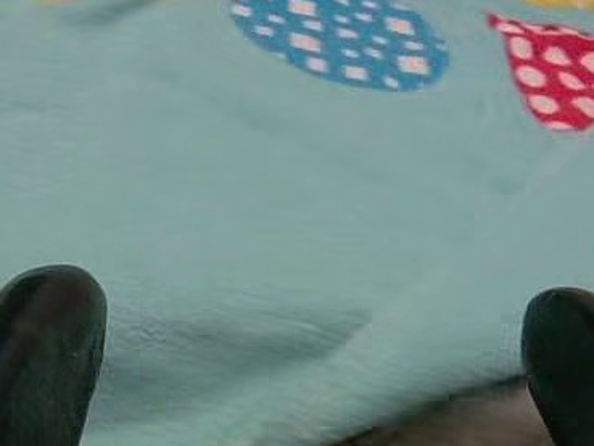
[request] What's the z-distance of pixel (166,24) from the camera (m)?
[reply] about 0.337 m
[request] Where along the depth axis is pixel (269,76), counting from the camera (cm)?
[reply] about 32.8 cm
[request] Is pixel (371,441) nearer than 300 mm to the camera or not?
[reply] yes
